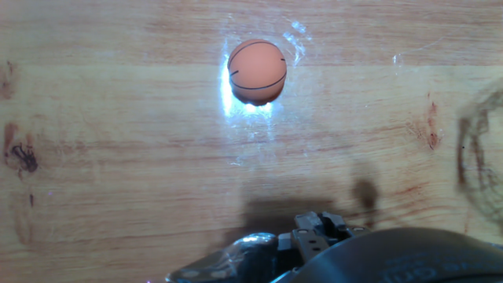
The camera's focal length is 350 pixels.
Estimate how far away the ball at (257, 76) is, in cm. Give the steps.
True size ~ 6.3 cm
Endpoints: (257, 39), (257, 104)
Apparent size = 104 - 39 = 65 px
Depth = focal length * true size / apparent size = 350 * 6.3 / 65 = 33.9 cm
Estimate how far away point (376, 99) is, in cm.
39.2
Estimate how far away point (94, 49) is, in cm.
38.7
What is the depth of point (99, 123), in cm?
38.9
